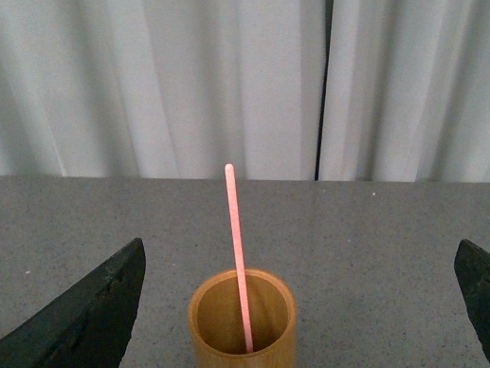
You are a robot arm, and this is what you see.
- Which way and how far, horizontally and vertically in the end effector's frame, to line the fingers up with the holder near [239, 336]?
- Move the gripper 2.8 cm left and 22.7 cm down.
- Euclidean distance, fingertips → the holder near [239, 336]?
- Close to 26.6 cm.
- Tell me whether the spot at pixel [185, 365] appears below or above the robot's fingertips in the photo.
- In the photo, the spot at pixel [185, 365] is below the robot's fingertips.
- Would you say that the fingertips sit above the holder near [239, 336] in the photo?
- Yes.
